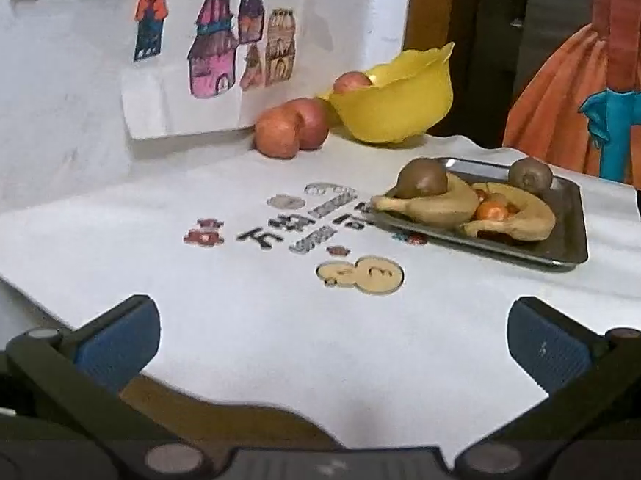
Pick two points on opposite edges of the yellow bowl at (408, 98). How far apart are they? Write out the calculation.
Physical size ≈ 17.0 cm
Edge pixels: (346, 128), (449, 73)
Apparent size = √((449 − 346)² + (128 − 73)²) = 117 px
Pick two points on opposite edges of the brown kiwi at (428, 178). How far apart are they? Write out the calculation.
Physical size ≈ 4.7 cm
Edge pixels: (398, 178), (446, 178)
Apparent size = 446 − 398 = 48 px
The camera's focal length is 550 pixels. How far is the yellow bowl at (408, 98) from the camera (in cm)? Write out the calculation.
Distance = focal length × physical size / apparent size = 550 × 17.0 / 117 = 79.9 cm
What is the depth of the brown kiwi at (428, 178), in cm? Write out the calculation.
Distance = focal length × physical size / apparent size = 550 × 4.7 / 48 = 53.9 cm
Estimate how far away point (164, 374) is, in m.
0.25
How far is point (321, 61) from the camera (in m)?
0.83
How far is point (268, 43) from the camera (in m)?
0.67
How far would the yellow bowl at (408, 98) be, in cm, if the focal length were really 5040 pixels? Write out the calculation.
Distance = focal length × physical size / apparent size = 5040 × 17.0 / 117 = 732.3 cm
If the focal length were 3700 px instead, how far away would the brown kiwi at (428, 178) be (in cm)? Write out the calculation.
Distance = focal length × physical size / apparent size = 3700 × 4.7 / 48 = 362.3 cm
